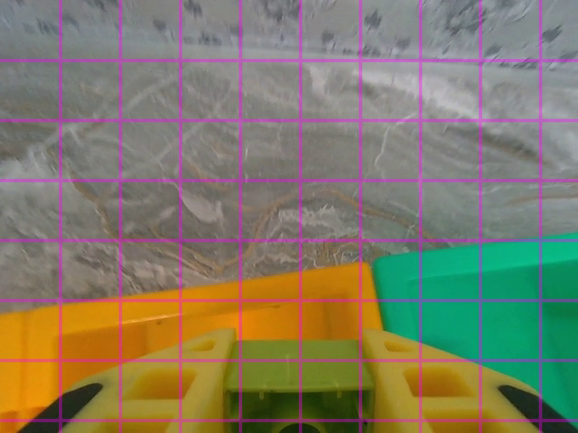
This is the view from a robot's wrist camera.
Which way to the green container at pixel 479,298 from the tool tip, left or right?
right
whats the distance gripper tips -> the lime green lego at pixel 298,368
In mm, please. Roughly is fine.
16 mm
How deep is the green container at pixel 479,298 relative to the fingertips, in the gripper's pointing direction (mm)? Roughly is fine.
91 mm
